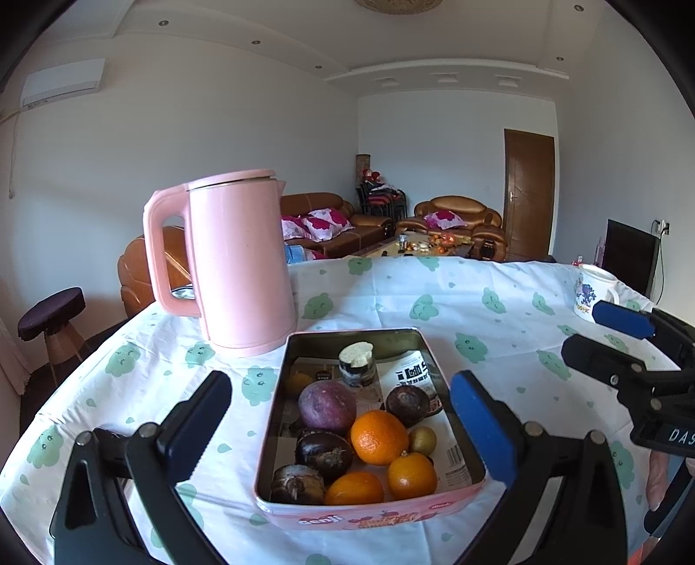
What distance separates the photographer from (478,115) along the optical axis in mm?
3101

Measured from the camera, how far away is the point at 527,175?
3.100 m

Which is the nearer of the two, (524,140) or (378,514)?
(378,514)

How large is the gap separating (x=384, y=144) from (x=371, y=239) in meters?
2.269

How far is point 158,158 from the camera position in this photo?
170.7 centimetres

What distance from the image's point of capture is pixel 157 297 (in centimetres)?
27.5

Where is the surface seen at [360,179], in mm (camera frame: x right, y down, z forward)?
(361, -2081, 4376)

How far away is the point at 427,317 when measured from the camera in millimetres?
409

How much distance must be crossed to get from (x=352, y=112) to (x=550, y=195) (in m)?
3.682

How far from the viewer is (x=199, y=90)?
1.761 metres

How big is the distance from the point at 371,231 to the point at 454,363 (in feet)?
9.876

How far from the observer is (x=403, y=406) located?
8.50 inches

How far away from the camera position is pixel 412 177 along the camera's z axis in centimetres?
409.0

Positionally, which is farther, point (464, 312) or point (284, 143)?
point (284, 143)

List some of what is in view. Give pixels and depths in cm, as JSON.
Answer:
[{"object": "worktop", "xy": [435, 304], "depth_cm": 43.6}]

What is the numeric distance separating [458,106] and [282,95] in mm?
2797

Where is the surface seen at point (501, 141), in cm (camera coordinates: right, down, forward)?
(257.4, -248.3, 309.3)

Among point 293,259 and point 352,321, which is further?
point 293,259
